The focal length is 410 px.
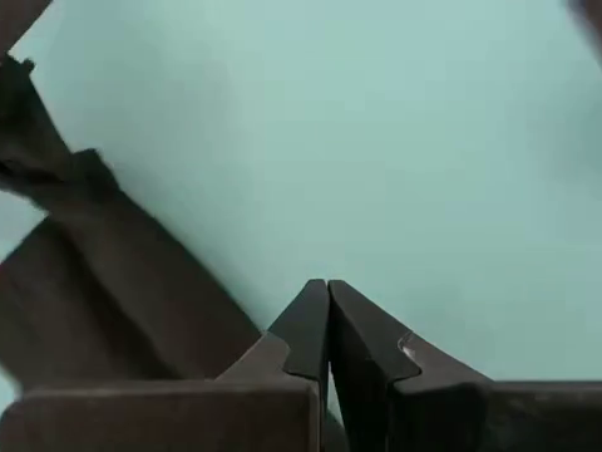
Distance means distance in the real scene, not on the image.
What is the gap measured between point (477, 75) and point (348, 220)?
4.80 inches

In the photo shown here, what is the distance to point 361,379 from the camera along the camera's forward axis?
7.3 centimetres

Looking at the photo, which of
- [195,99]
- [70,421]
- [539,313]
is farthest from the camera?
[195,99]

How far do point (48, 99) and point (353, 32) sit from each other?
22.4 centimetres

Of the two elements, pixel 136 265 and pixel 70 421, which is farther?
pixel 136 265

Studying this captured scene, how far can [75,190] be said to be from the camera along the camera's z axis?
9.61 inches

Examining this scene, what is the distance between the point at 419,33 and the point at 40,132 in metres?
0.239

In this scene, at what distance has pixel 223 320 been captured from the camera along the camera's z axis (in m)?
0.217

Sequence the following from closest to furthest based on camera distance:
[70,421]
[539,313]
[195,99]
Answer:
[70,421], [539,313], [195,99]

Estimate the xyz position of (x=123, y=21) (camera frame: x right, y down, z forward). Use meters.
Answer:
(-0.137, -0.157, 0.307)

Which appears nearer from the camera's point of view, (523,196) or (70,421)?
(70,421)

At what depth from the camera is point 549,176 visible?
22.2 centimetres

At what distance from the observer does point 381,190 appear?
23.5cm

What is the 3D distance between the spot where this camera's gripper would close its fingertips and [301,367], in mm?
48

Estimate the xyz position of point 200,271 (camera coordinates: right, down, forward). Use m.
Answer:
(-0.058, 0.026, 0.230)

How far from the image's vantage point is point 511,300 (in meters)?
0.203

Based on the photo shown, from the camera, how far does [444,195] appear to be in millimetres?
228

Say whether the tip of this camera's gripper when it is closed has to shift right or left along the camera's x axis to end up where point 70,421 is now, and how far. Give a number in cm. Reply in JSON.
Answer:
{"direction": "left", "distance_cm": 2.7}

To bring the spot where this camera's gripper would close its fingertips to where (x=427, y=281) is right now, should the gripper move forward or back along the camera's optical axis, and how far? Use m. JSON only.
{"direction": "forward", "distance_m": 0.103}

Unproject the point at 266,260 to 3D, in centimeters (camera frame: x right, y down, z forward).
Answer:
(-2.0, 2.0, 22.9)

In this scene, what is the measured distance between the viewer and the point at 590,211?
0.212 m

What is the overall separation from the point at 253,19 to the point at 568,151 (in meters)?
0.220

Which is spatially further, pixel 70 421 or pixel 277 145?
pixel 277 145

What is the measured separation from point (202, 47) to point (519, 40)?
0.688 feet

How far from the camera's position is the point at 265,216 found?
0.786ft

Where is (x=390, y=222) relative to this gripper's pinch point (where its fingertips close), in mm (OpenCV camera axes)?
(43, -22, 118)

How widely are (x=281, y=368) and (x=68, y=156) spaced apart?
23.4 cm
